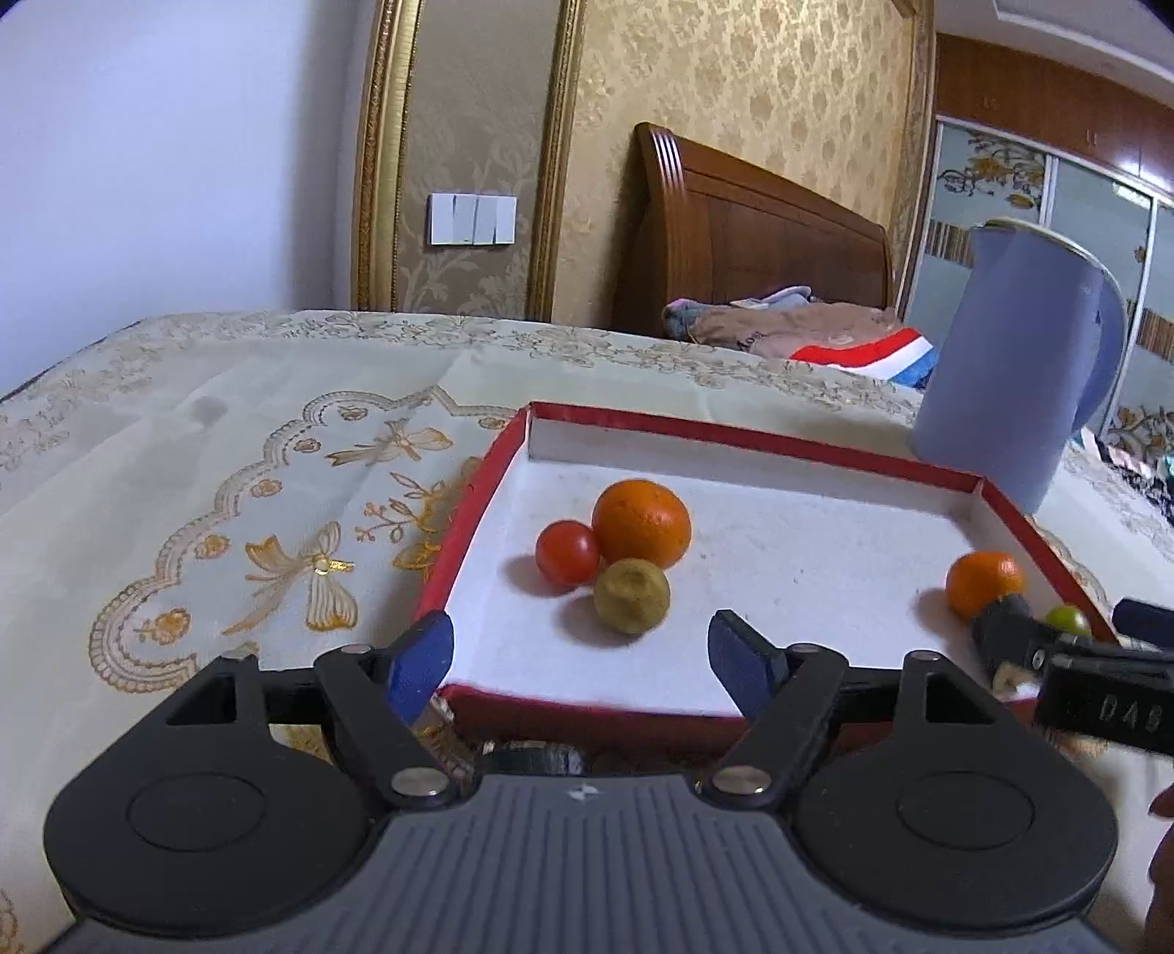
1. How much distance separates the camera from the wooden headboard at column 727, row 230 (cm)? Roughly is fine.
126 cm.
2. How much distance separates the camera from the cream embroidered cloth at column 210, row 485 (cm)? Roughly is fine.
25 cm.
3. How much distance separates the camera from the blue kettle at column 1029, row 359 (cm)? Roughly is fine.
32 cm.
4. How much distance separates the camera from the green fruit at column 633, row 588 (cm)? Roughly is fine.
20 cm.
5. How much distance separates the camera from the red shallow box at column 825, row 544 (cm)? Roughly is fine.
27 cm.
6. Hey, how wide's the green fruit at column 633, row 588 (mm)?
28 mm
